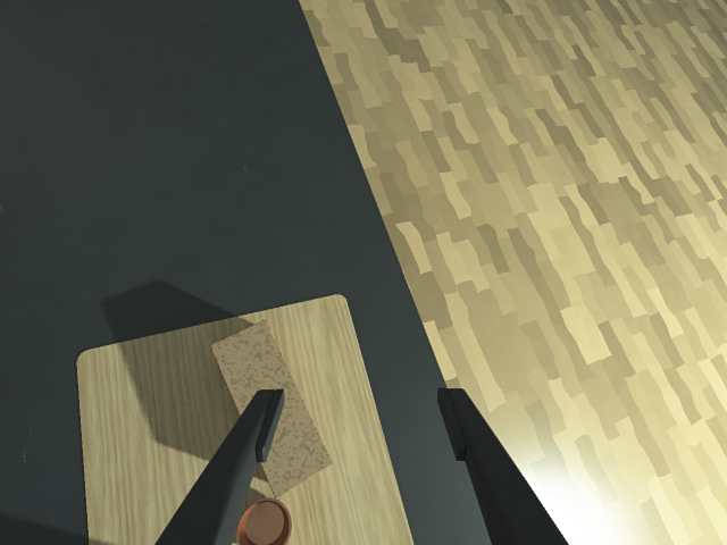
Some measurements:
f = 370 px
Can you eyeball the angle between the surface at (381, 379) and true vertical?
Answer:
90 degrees
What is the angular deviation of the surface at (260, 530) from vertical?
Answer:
90 degrees
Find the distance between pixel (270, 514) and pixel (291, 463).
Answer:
9 cm
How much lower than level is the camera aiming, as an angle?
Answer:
67 degrees
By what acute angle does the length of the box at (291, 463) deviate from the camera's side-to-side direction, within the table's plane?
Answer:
61 degrees
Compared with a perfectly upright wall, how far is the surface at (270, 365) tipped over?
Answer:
90 degrees
